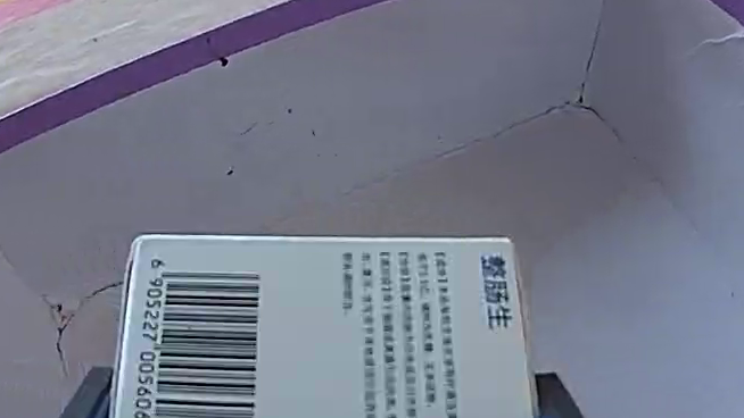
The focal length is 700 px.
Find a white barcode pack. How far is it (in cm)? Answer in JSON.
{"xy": [273, 362], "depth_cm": 10.0}
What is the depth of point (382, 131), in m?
0.302
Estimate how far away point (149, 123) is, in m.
0.244
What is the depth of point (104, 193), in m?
0.259
